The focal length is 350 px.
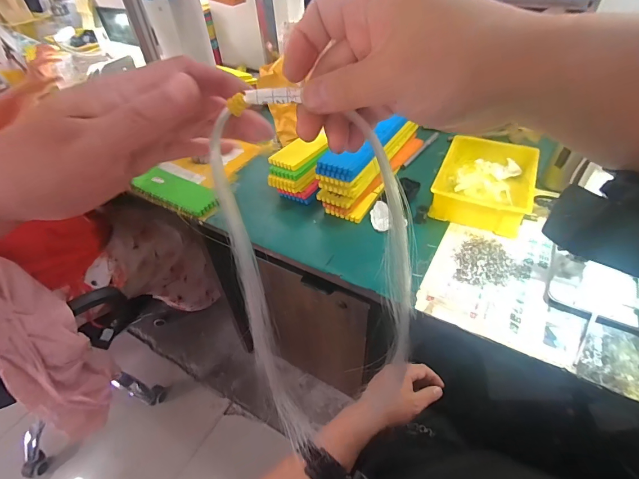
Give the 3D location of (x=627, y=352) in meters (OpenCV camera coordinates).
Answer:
(0.438, 0.160, 0.498)

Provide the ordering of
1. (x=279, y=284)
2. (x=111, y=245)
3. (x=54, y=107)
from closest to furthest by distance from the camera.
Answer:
(x=54, y=107)
(x=279, y=284)
(x=111, y=245)

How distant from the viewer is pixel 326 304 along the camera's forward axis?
83.1 cm

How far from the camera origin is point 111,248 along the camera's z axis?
995mm

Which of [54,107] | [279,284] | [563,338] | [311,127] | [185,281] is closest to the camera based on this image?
[54,107]

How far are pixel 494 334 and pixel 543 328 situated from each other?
77mm

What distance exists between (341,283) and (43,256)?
0.726 m

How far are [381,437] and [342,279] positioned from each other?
0.258m

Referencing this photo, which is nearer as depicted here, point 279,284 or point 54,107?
point 54,107

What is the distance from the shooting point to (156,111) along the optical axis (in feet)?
0.588

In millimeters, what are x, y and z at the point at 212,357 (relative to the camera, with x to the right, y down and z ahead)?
(-411, 452, 1345)

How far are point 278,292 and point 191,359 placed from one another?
665 mm

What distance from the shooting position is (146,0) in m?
0.814

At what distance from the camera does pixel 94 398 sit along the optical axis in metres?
0.858

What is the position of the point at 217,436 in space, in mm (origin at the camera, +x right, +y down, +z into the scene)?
(-330, 636, 1131)

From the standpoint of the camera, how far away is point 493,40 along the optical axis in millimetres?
158

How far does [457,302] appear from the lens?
0.576 m

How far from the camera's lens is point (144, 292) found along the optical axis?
3.428 ft

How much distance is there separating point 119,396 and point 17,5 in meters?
2.149

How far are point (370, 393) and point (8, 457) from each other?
1.251 m

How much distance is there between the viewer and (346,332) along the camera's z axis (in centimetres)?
89.2

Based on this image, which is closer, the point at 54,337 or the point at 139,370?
the point at 54,337

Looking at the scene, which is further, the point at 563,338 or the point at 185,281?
the point at 185,281
